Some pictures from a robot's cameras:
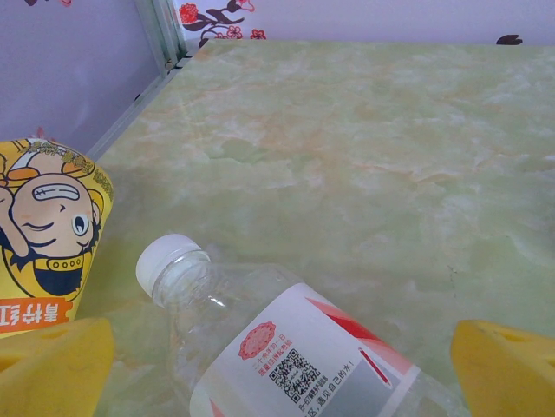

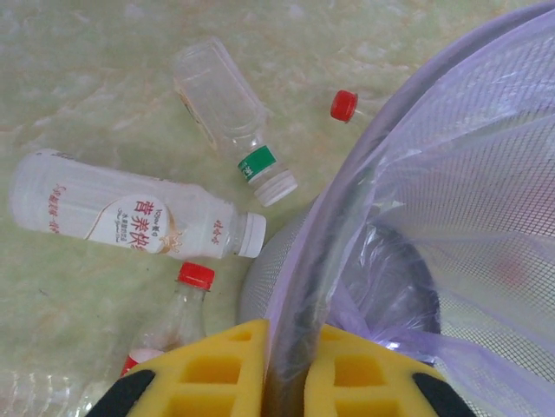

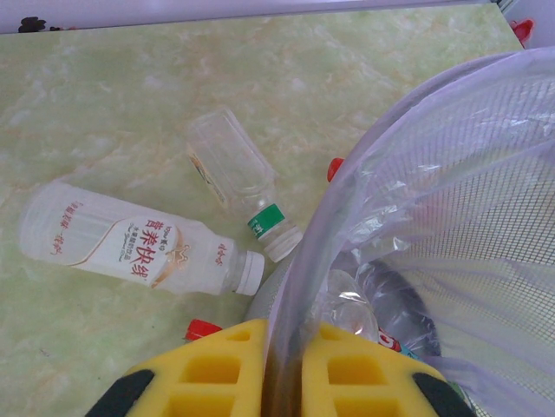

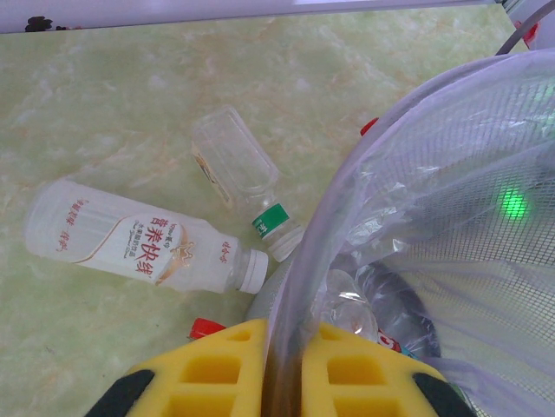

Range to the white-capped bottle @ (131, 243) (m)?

0.276 metres.

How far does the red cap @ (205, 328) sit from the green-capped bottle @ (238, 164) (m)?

It comes to 0.155 metres.

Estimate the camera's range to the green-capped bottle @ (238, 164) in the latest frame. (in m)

0.339 metres from the camera.

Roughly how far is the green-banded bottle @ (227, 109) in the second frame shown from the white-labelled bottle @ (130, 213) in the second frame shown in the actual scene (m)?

Straight line: 0.127 metres.

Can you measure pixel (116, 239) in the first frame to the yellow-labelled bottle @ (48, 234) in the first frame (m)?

0.073 metres

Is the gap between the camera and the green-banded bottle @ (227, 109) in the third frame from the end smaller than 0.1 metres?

nope

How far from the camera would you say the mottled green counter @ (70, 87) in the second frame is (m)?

The depth is 0.335 metres.

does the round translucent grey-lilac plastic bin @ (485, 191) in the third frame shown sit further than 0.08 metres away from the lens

yep

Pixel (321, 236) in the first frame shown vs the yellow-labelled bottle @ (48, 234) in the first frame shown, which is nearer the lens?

The yellow-labelled bottle @ (48, 234) in the first frame shown is in front.

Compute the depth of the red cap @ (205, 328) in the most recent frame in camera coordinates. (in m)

It's about 0.292 metres away.

